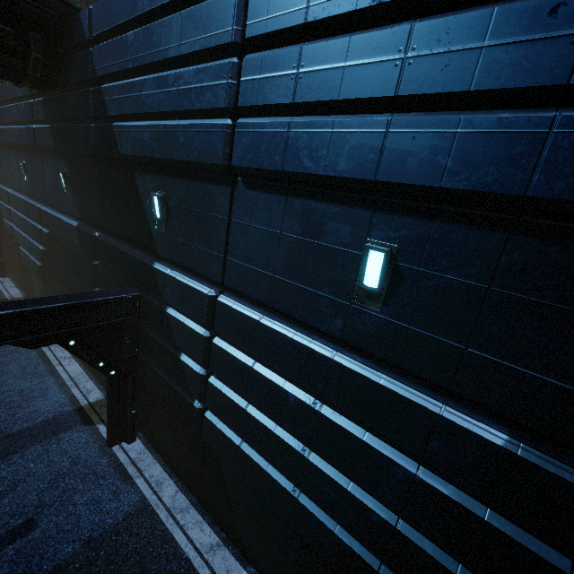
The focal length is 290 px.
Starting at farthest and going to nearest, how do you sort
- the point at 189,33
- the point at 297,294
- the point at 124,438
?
the point at 124,438
the point at 189,33
the point at 297,294

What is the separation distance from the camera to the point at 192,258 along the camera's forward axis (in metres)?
6.43

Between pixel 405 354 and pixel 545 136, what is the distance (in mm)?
2651

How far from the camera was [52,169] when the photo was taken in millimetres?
11477

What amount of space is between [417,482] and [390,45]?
529 cm

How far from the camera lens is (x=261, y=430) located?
5.39 m

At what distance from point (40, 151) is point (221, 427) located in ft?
45.4

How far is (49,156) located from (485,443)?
1592 centimetres

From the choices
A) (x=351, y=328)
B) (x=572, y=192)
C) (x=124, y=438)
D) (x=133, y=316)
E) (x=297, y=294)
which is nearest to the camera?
(x=572, y=192)

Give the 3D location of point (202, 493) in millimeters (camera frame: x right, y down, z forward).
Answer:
(-2192, 5346, 7422)

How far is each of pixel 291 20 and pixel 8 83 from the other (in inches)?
655

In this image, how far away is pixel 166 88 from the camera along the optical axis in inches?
232

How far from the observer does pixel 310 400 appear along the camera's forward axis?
464cm

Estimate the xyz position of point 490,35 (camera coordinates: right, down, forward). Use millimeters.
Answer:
(1922, -2380, 2715)

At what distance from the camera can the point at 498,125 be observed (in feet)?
9.05

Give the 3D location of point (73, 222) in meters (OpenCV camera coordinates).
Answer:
(-7.68, -2.30, 10.30)

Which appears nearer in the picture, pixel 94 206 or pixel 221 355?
pixel 221 355

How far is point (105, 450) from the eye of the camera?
8547mm

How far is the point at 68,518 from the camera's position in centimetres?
675

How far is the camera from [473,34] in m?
2.79

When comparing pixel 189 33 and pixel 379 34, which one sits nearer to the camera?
pixel 379 34

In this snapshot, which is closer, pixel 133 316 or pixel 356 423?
pixel 356 423

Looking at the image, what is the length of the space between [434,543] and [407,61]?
589cm
